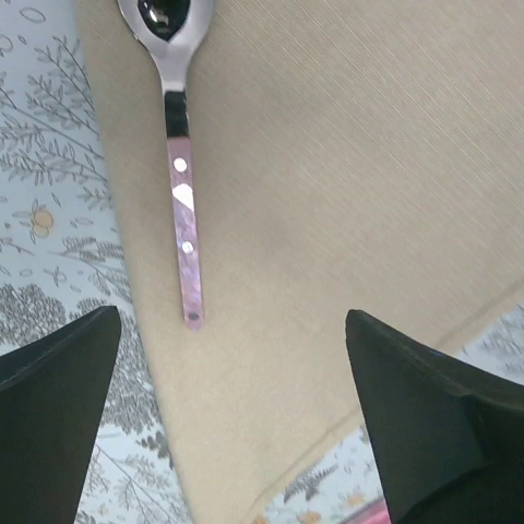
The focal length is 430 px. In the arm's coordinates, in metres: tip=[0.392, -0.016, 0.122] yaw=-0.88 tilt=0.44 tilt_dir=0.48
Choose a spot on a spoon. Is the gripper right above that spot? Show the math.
Spoon: at (171, 27)
Spot straight below the gripper: (216, 223)
Gap right in the picture ≈ -0.019 m
Gap up in the picture ≈ 0.095 m
Picture right, in the arm's axes = (cos(yaw), sin(yaw)) = (cos(-0.88), sin(-0.88)) = (0.637, -0.771)
Picture up, in the arm's axes = (-sin(yaw), cos(yaw)) = (0.771, 0.637)
Move = gap right × picture right + gap up × picture up = -0.019 × (0.637, -0.771) + 0.095 × (0.771, 0.637) = (0.061, 0.075) m
Target = tip + move = (0.392, -0.016) + (0.061, 0.075) = (0.453, 0.059) m
Distance to move = √(0.061² + 0.075²) = 0.097 m
Lined up (within 0.02 m)? 0.097 ≥ 0.02, so no
